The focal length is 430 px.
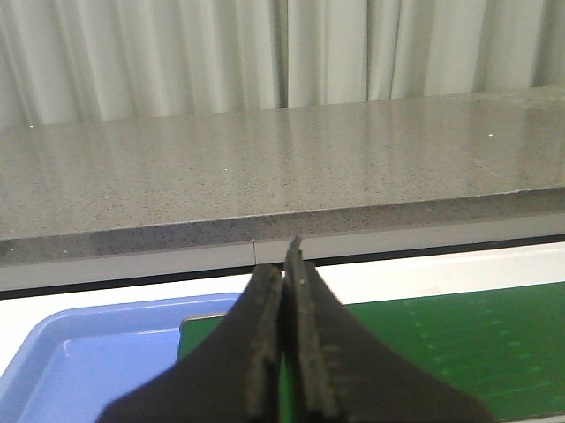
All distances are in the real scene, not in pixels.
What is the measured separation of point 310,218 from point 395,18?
729 mm

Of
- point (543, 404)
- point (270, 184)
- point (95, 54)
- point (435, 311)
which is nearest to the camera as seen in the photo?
point (543, 404)

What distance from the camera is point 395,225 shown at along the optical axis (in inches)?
24.37

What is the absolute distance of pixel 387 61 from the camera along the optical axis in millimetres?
1151

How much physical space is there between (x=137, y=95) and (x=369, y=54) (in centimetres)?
63.2

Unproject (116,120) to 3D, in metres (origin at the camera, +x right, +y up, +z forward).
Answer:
(-0.454, 0.195, 1.182)

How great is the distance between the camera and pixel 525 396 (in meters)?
0.340

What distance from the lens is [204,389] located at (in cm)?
6.3

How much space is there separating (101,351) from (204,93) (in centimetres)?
80.1

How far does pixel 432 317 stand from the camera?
16.80 inches

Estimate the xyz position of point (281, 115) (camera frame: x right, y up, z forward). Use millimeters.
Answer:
(-5, 198, 1122)

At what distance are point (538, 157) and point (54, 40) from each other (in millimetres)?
1109

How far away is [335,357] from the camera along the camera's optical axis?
0.230 feet

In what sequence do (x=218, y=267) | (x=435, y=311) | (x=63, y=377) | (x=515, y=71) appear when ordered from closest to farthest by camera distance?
(x=435, y=311) < (x=63, y=377) < (x=218, y=267) < (x=515, y=71)

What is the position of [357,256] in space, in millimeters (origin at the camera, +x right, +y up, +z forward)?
(112, -97, 648)

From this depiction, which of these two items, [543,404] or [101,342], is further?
[101,342]

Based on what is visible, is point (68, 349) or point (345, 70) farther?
point (345, 70)

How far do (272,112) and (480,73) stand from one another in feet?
1.929

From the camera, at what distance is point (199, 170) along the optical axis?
30.76 inches

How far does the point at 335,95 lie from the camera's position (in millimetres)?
1186

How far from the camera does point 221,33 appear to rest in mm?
1087

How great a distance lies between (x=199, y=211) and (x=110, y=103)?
27.15 inches

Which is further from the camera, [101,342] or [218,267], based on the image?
[218,267]
